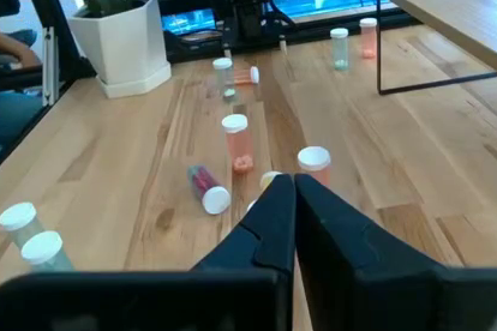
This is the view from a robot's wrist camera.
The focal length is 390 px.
The gripper-frame move from the fingertips to the white cap @ <19, 214> is 20.8 cm left, 12.4 cm down and 17.2 cm forward.
